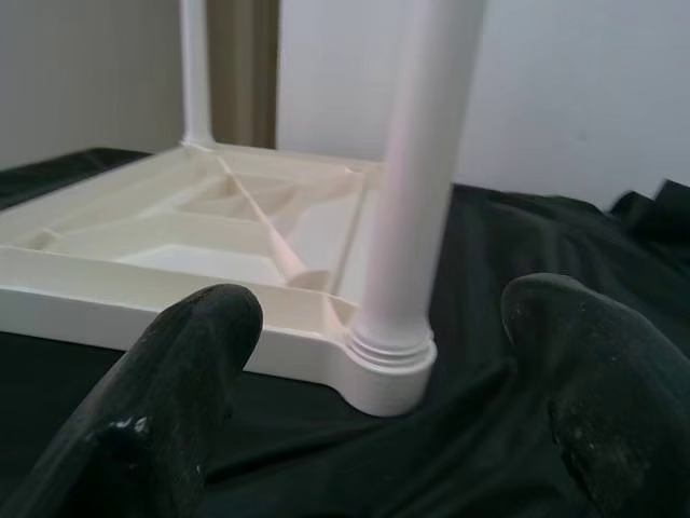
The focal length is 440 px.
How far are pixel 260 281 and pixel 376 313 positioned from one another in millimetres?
162

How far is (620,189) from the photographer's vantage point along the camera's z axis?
632 millimetres

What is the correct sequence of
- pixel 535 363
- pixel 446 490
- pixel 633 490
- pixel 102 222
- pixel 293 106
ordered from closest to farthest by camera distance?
pixel 633 490 < pixel 535 363 < pixel 446 490 < pixel 102 222 < pixel 293 106

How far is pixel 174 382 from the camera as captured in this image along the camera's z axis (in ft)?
0.209

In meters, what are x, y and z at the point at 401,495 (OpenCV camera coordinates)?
(0.025, 0.106, 0.191)

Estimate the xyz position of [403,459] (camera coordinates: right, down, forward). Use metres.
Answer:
(0.028, 0.098, 0.207)

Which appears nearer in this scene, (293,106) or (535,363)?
(535,363)

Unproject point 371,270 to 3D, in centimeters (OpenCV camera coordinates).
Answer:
(1.2, 0.8, 20.9)

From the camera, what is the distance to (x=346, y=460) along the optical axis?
8.03 inches

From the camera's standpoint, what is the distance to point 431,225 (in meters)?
0.199

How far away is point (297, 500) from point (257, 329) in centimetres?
12.3

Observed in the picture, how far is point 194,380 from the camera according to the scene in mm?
68

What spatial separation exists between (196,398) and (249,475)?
0.484ft

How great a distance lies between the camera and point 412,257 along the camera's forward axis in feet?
0.653

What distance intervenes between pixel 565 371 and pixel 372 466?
0.151 meters

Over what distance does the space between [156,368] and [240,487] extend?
0.151 meters

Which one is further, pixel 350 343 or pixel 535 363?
pixel 350 343

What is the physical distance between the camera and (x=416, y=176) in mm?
186

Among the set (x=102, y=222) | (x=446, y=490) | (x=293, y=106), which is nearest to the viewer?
(x=446, y=490)

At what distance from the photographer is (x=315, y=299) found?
24.7cm

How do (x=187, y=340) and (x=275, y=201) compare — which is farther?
(x=275, y=201)

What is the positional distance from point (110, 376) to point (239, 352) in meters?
0.028

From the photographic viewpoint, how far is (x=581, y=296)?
0.264 ft
